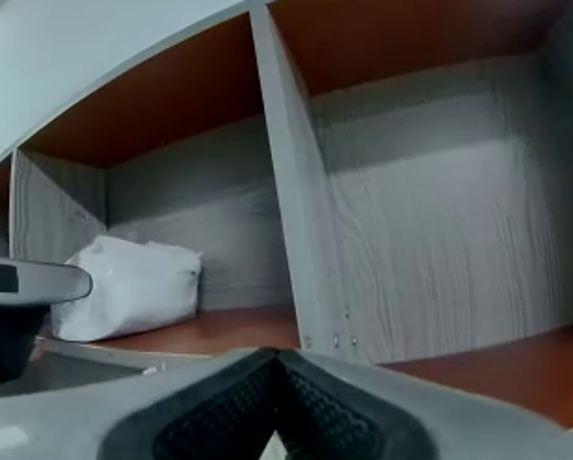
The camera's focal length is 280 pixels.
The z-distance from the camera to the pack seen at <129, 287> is 21.0 cm.
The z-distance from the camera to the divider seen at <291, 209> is 13.7 cm.
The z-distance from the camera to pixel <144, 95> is 21.6 cm.
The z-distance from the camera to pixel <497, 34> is 17.7 cm.
